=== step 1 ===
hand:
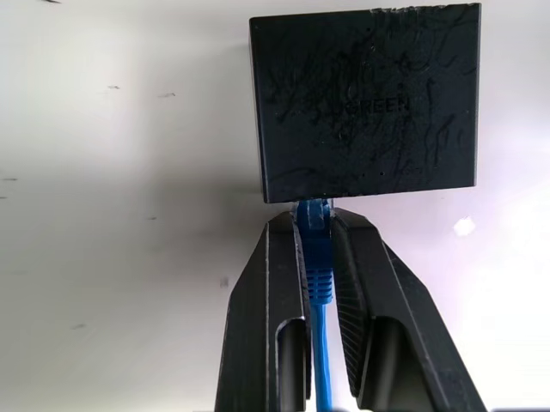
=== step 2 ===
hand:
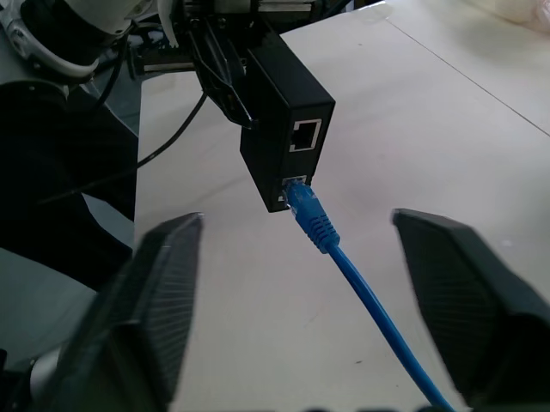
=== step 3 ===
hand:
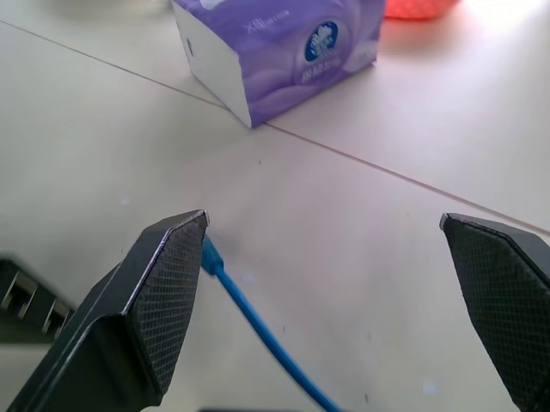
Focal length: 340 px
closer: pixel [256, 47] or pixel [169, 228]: pixel [169, 228]
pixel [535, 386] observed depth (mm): 63
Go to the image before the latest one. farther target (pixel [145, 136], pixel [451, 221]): pixel [145, 136]
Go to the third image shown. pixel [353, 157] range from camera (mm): 215
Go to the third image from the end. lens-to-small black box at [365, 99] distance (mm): 71
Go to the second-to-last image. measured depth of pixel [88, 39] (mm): 220
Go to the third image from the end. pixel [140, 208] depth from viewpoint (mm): 97
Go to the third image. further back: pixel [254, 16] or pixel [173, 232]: pixel [254, 16]
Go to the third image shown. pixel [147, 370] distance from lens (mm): 63
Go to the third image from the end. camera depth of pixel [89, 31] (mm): 88
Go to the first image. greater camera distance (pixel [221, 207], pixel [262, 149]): pixel [221, 207]
